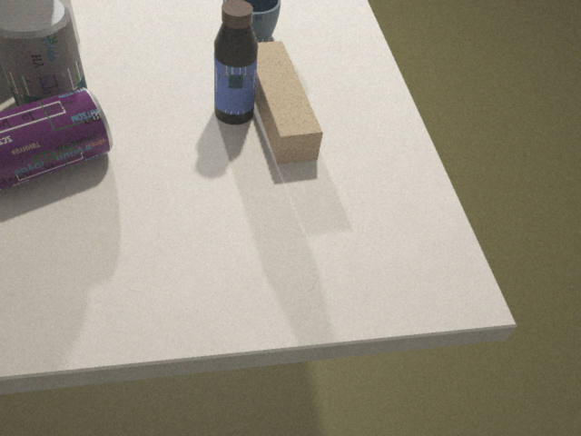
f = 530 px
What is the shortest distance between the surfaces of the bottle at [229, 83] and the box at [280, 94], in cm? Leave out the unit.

0.5

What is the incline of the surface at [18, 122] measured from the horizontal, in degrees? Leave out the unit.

13

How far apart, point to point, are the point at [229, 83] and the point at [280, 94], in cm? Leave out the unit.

5.8

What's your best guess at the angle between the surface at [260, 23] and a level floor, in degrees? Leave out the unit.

85

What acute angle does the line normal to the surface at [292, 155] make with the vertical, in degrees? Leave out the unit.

90

